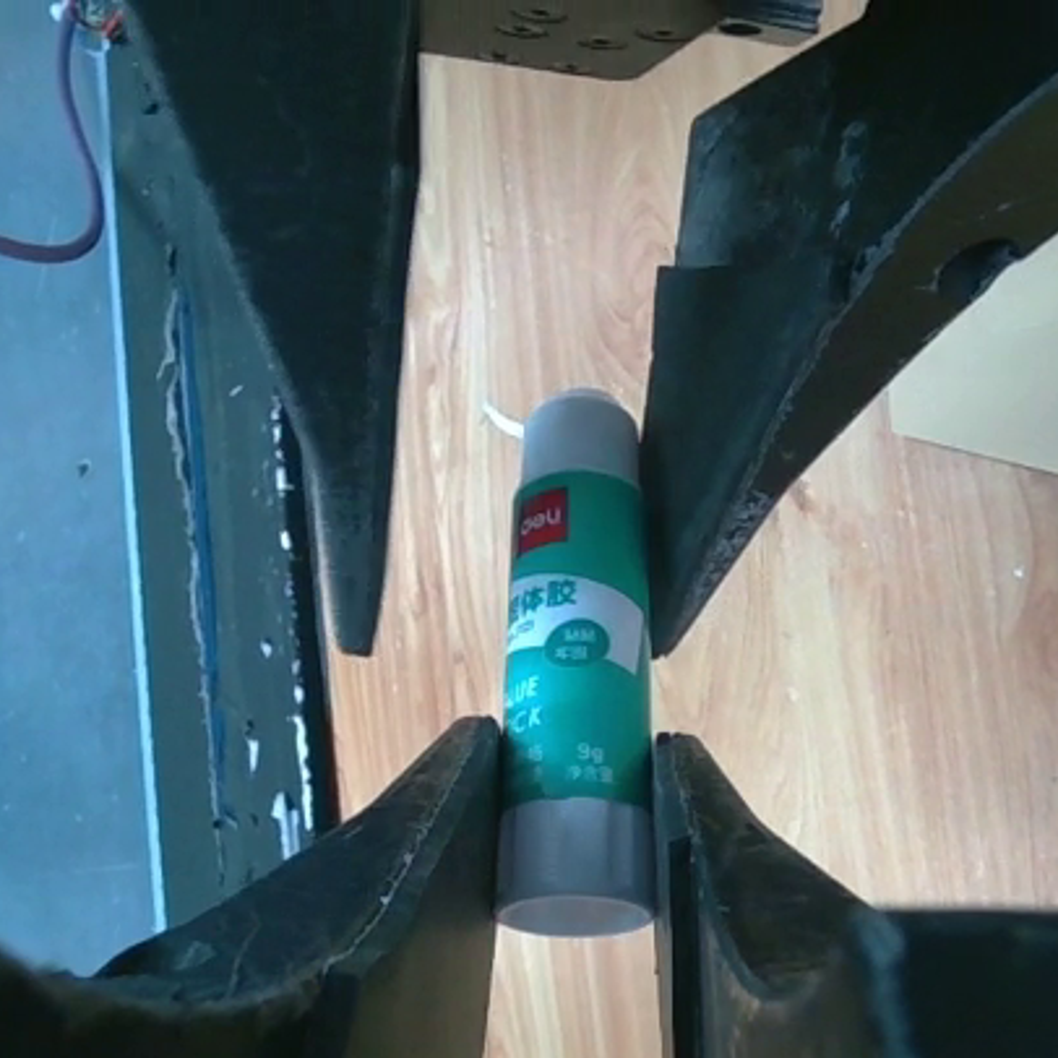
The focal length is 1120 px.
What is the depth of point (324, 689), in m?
0.41
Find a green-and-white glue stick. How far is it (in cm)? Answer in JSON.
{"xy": [574, 879], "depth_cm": 12.6}
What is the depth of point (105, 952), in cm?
53.3
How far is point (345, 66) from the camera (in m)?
0.08
